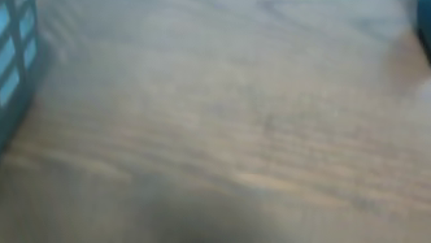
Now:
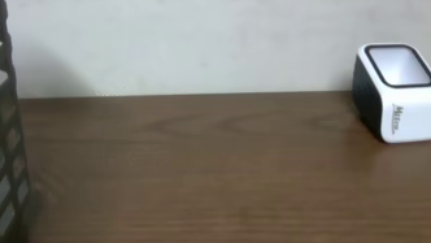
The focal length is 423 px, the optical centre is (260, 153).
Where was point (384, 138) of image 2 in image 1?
out of view
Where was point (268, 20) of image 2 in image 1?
out of view
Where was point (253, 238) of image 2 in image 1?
[275, 155]
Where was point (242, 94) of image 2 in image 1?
out of view
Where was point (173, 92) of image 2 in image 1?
out of view
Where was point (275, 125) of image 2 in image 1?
[322, 19]
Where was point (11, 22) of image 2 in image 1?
out of view
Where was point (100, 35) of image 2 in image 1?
out of view
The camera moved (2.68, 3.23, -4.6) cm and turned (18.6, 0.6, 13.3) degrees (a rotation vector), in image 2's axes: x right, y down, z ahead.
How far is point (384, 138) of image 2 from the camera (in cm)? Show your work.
Same point in image 1: out of view, so can't triangulate
Depth by eye ≈ 50.6 cm
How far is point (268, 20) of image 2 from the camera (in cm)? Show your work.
Same point in image 1: out of view, so can't triangulate
Depth by eye ≈ 58.8 cm
